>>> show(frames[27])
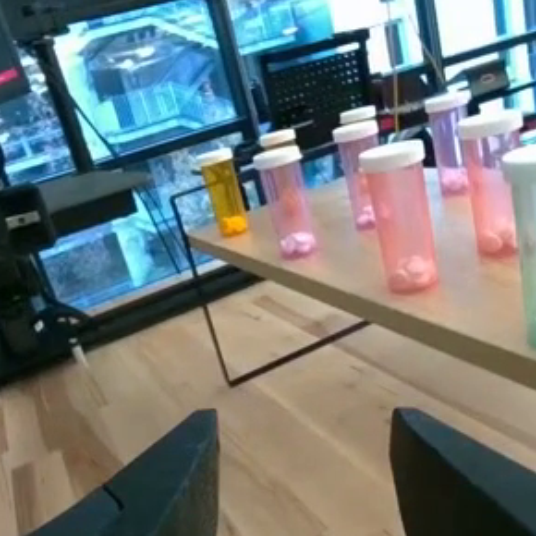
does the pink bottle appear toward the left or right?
Right.
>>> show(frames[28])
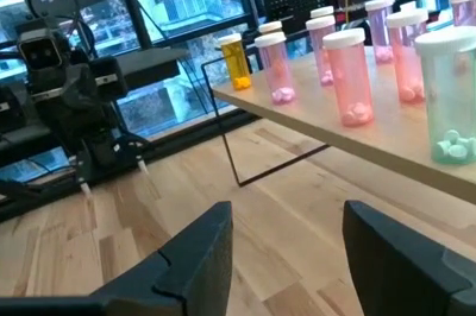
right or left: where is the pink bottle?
Right.
